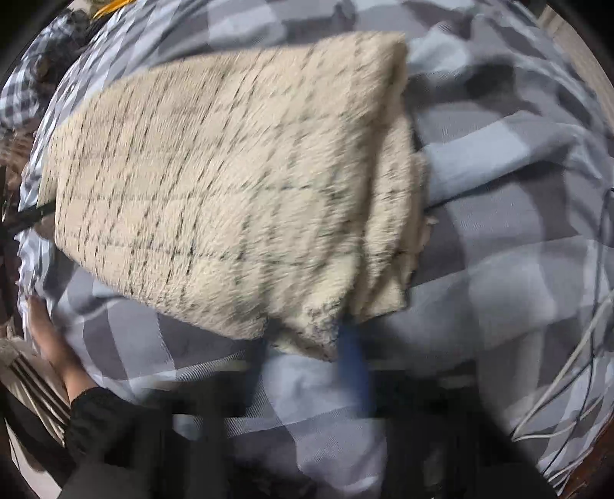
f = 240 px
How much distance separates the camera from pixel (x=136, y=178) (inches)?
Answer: Around 3 in.
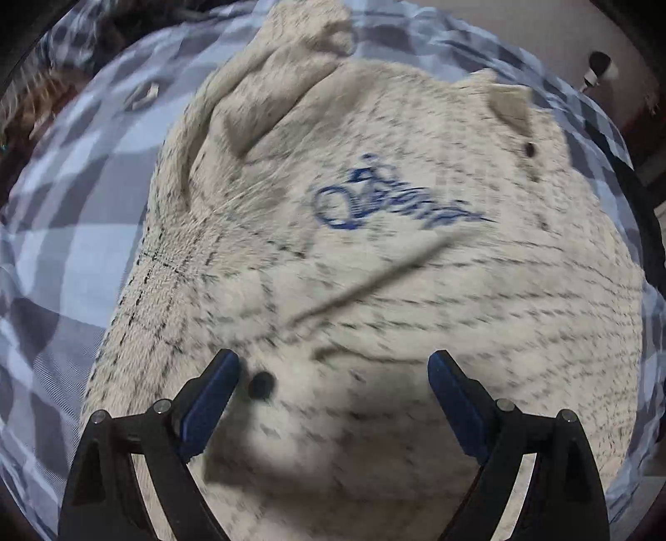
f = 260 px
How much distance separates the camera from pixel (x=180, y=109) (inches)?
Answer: Around 7 in.
